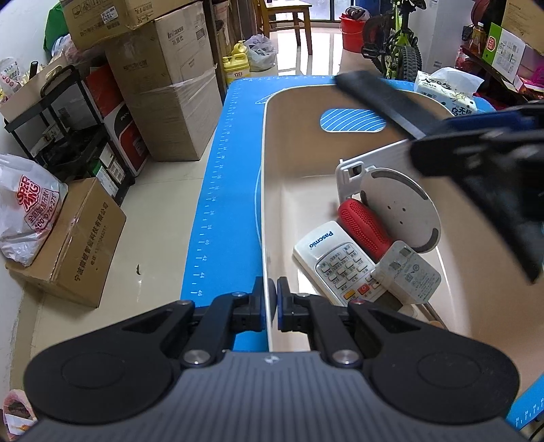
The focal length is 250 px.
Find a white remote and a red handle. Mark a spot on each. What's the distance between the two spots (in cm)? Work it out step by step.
White remote: pixel (337, 264), depth ≈ 22.7 cm
Red handle: pixel (359, 221), depth ≈ 23.7 cm
Difference across the image ≈ 4.7 cm
Depth difference = 23.7 − 22.7 = 1.0 cm
Total distance = √(difference across the image² + depth difference²) = √(4.7² + 1.0²) = 4.8 cm
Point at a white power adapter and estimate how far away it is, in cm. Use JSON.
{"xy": [403, 272], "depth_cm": 18.4}
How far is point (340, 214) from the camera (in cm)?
25.4
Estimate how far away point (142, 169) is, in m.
1.04
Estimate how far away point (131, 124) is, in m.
0.89
